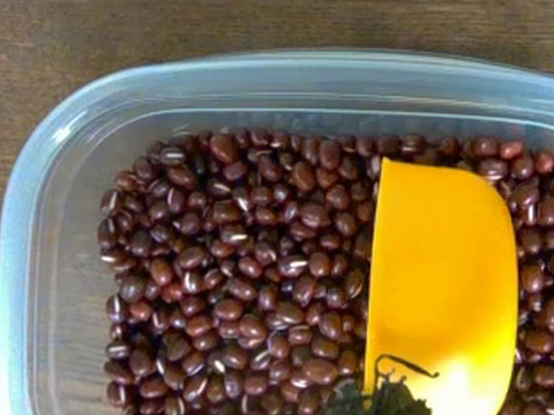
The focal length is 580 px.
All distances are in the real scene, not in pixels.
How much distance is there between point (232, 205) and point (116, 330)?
0.05m

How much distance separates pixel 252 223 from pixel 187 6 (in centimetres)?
9.7

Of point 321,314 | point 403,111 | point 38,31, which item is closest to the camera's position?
point 403,111

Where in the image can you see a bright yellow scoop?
(440, 289)

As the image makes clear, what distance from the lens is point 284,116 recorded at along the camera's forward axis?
14.9 centimetres

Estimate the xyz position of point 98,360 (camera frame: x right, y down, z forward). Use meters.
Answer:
(-0.048, 0.042, 0.170)

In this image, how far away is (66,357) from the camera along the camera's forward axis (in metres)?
0.16

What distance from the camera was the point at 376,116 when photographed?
0.14 metres

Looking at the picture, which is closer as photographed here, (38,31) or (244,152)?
(244,152)

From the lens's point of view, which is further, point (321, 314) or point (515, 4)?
point (515, 4)

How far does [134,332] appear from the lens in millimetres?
172

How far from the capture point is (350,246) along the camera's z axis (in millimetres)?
156

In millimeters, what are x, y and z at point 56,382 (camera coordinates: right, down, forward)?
(-55, 44, 158)

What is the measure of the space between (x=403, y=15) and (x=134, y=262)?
11.9 cm

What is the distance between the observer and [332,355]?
0.16 m

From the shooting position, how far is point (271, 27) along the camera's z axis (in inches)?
8.21

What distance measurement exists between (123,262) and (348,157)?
0.07 meters

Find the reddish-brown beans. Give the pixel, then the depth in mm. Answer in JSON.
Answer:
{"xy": [241, 307], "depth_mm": 163}

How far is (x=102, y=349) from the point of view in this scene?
0.17 metres
